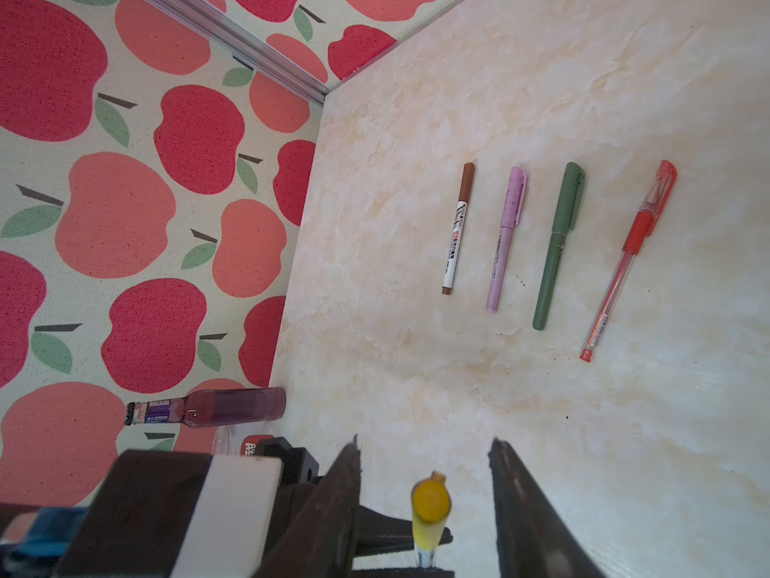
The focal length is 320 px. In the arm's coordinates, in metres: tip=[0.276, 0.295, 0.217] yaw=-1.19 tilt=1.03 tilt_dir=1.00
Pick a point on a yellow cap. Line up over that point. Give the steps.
Yellow cap: at (430, 505)
Going straight down, the gripper lands at: (615, 412)
Gap right in the image ≈ 0.002 m
Gap up in the image ≈ -0.011 m
Image right, in the arm's axes = (cos(yaw), sin(yaw)) = (cos(-1.19), sin(-1.19)) = (0.372, -0.928)
Image up, in the arm's axes = (-sin(yaw), cos(yaw)) = (0.928, 0.372)
Move = gap right · image right + gap up · image up = 0.002 · (0.372, -0.928) + (-0.011) · (0.928, 0.372) = (-0.009, -0.006) m
New position = tip + move = (0.276, 0.295) + (-0.009, -0.006) = (0.267, 0.289) m
Distance to move = √((-0.009)² + (-0.006)²) = 0.011 m
Already lined up (within 0.02 m)? 0.011 < 0.02, so yes
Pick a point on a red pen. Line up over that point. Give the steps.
Red pen: at (629, 260)
Going straight down, the gripper lands at: (615, 412)
Gap right in the image ≈ 0.028 m
Gap up in the image ≈ 0.103 m
Image right, in the arm's axes = (cos(yaw), sin(yaw)) = (cos(-1.19), sin(-1.19)) = (0.372, -0.928)
Image up, in the arm's axes = (-sin(yaw), cos(yaw)) = (0.928, 0.372)
Move = gap right · image right + gap up · image up = 0.028 · (0.372, -0.928) + 0.103 · (0.928, 0.372) = (0.106, 0.012) m
New position = tip + move = (0.276, 0.295) + (0.106, 0.012) = (0.382, 0.307) m
Distance to move = √(0.106² + 0.012²) = 0.107 m
Already lined up (within 0.02 m)? 0.107 ≥ 0.02, so no
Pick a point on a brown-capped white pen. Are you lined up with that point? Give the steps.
Brown-capped white pen: at (457, 230)
Going straight down, the gripper lands at: (615, 412)
Gap right in the image ≈ -0.128 m
Gap up in the image ≈ 0.174 m
Image right, in the arm's axes = (cos(yaw), sin(yaw)) = (cos(-1.19), sin(-1.19)) = (0.372, -0.928)
Image up, in the arm's axes = (-sin(yaw), cos(yaw)) = (0.928, 0.372)
Move = gap right · image right + gap up · image up = -0.128 · (0.372, -0.928) + 0.174 · (0.928, 0.372) = (0.114, 0.184) m
New position = tip + move = (0.276, 0.295) + (0.114, 0.184) = (0.390, 0.479) m
Distance to move = √(0.114² + 0.184²) = 0.216 m
Lined up (within 0.02 m)? 0.216 ≥ 0.02, so no
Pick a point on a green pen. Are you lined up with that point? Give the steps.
Green pen: at (558, 245)
Going straight down, the gripper lands at: (615, 412)
Gap right in the image ≈ -0.021 m
Gap up in the image ≈ 0.126 m
Image right, in the arm's axes = (cos(yaw), sin(yaw)) = (cos(-1.19), sin(-1.19)) = (0.372, -0.928)
Image up, in the arm's axes = (-sin(yaw), cos(yaw)) = (0.928, 0.372)
Move = gap right · image right + gap up · image up = -0.021 · (0.372, -0.928) + 0.126 · (0.928, 0.372) = (0.109, 0.066) m
New position = tip + move = (0.276, 0.295) + (0.109, 0.066) = (0.385, 0.361) m
Distance to move = √(0.109² + 0.066²) = 0.127 m
Lined up (within 0.02 m)? 0.127 ≥ 0.02, so no
